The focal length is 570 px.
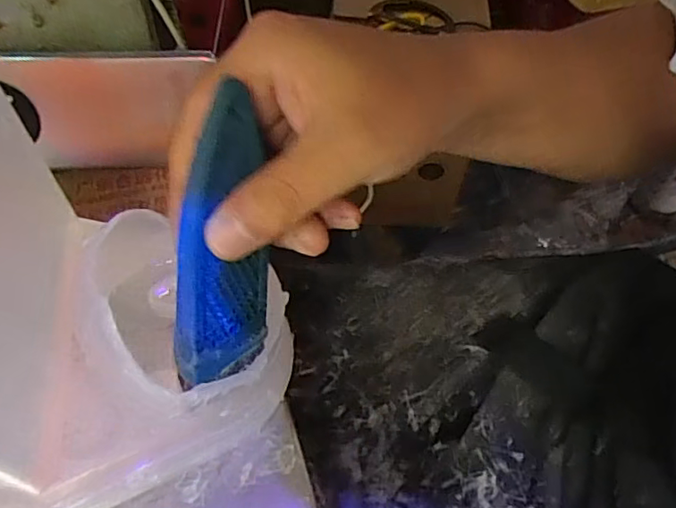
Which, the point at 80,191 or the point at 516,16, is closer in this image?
the point at 80,191

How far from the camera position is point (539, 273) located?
45.6 centimetres

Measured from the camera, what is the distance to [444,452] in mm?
380

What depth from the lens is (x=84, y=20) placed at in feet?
1.076

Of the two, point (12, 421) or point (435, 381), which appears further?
point (435, 381)

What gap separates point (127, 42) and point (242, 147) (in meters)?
0.202

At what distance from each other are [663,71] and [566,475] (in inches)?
9.29

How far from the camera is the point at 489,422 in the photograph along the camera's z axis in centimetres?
37.3

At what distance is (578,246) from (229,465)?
0.952 meters

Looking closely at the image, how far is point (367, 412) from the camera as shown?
15.20 inches

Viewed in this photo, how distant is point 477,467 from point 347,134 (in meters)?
0.254

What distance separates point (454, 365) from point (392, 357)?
43mm

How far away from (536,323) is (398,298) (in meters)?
0.102

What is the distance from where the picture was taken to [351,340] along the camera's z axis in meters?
0.424

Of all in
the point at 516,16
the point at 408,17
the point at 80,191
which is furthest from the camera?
the point at 516,16

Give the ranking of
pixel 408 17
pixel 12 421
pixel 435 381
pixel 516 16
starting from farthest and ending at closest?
pixel 516 16
pixel 408 17
pixel 435 381
pixel 12 421

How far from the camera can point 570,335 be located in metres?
0.396

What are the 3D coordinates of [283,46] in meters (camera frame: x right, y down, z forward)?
(-0.019, -0.073, 0.197)

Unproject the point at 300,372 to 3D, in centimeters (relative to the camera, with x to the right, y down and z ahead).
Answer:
(-2.6, 8.4, 40.6)

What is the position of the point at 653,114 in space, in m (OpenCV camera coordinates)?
(0.178, -0.078, 0.319)

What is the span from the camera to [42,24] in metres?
0.321

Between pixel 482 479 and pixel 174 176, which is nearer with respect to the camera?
pixel 174 176

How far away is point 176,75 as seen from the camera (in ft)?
1.081
